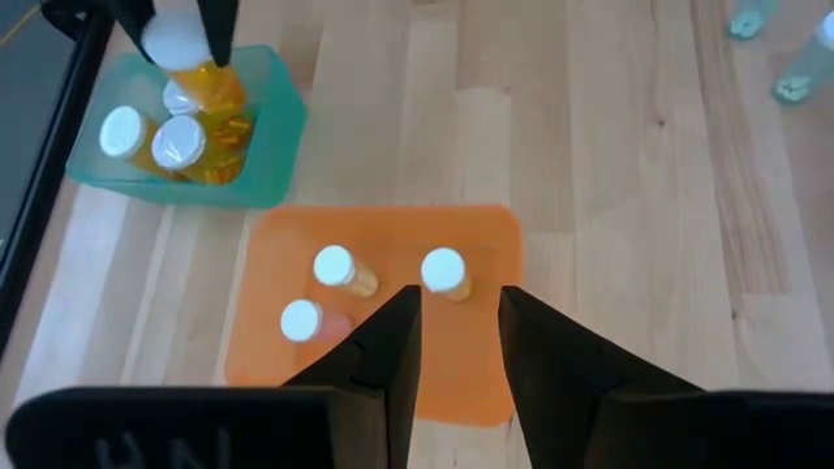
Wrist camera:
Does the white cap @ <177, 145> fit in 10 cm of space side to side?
Yes
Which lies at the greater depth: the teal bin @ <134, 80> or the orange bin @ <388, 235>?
The teal bin
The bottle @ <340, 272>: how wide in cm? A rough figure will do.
2 cm
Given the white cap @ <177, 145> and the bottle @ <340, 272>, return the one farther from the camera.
The white cap
